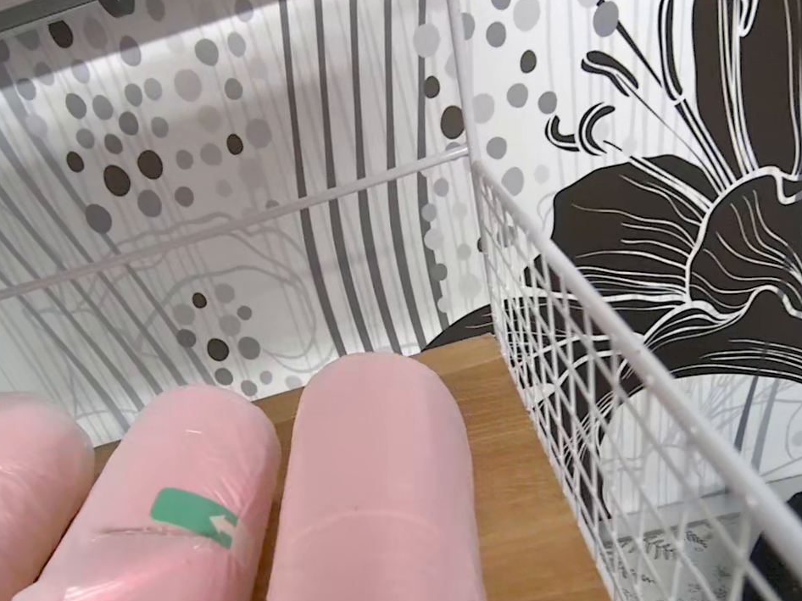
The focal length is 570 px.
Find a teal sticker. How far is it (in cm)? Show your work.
Position in the image: (181, 509)
Edge pixels: (155, 498), (234, 531)
Size in the image = √((234 - 155)² + (531 - 498)²) = 86 px
Physical size ≈ 2.1 cm
Depth = focal length · physical size / size in the image = 570 · 2.1 / 86 = 13.9 cm
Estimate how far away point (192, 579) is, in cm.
13.3
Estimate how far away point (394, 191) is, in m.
0.325
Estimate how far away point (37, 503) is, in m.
0.175
